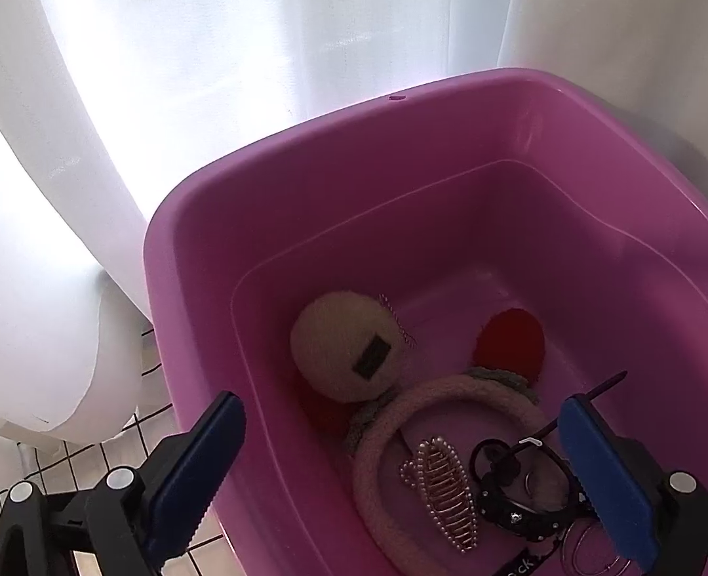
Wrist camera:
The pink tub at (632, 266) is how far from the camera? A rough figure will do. About 21 cm.
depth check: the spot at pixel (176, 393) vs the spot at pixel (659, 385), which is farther The spot at pixel (659, 385) is the farther one.
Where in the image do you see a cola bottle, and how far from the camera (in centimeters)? This photo doesn't show any cola bottle.
